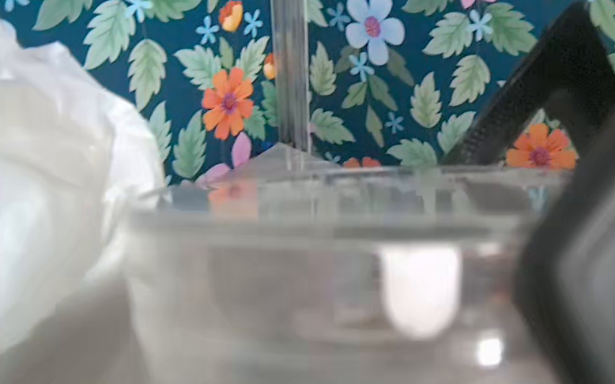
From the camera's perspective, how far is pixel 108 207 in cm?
22.2

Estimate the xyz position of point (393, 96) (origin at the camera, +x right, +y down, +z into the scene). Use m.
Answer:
(0.118, -0.118, 0.700)

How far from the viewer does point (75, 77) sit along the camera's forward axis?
22.0 cm

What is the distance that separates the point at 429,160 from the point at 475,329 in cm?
68.3

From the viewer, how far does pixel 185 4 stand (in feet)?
2.06

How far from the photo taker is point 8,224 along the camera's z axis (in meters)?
0.23

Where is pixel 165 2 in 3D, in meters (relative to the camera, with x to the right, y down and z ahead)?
(-0.138, -0.185, 0.609)

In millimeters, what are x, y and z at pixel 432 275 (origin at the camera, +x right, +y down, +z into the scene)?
(11, 7, 46)

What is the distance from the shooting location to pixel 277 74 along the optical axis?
0.77m

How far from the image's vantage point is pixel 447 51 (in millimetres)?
623

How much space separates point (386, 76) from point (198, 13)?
0.751ft

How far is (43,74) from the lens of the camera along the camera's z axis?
0.23m

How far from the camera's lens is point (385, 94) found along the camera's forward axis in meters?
0.71

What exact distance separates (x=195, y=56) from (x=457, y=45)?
302 mm

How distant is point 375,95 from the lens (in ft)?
2.35
